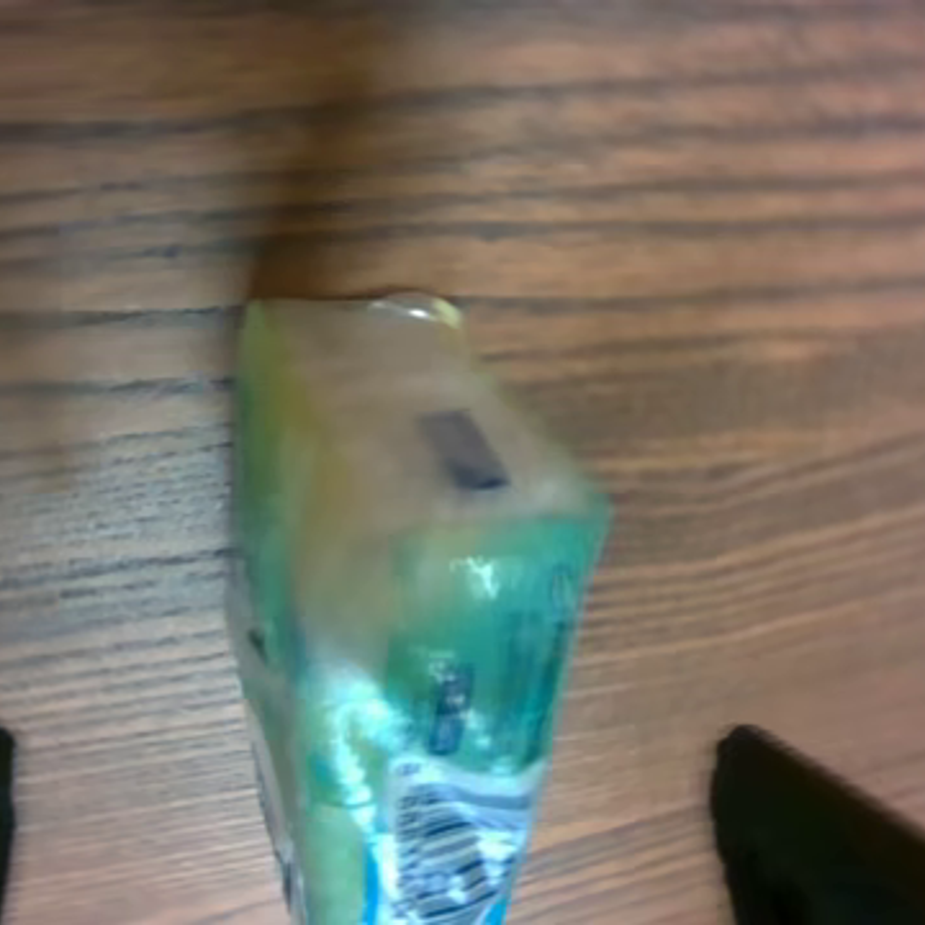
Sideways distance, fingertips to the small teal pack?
My estimate is 0.4 centimeters to the right.
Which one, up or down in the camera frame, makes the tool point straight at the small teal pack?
Go up.
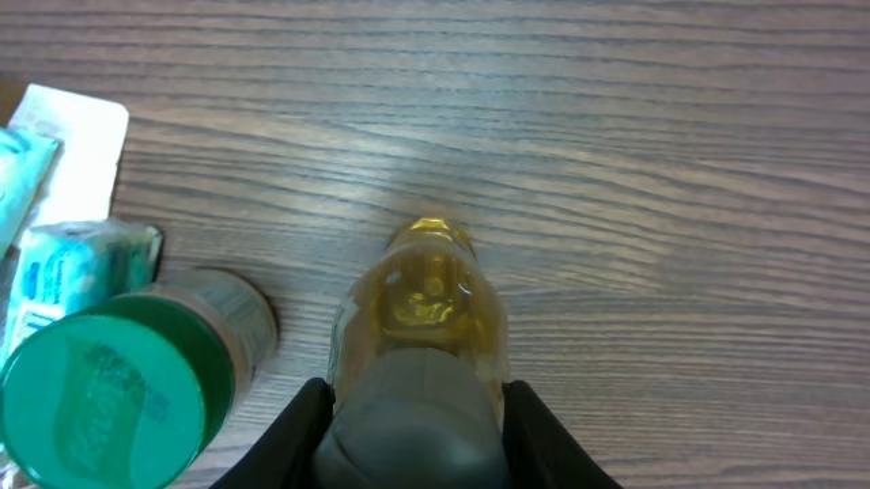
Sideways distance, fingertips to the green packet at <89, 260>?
My estimate is 13.4 centimeters to the left.
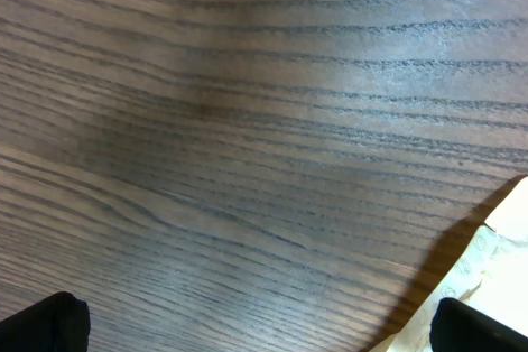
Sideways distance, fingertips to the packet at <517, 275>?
My estimate is 11.4 centimeters to the right.
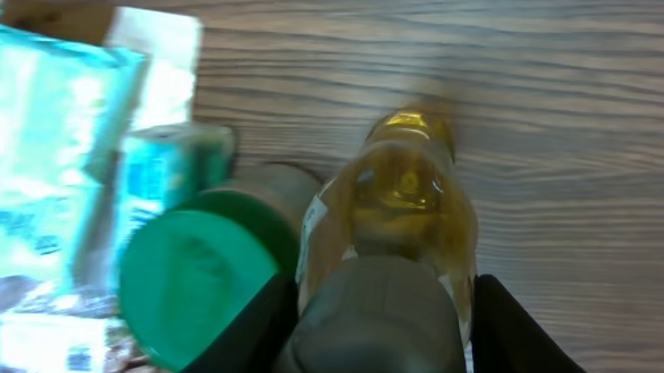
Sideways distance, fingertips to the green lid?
My estimate is 6.7 centimeters to the left.
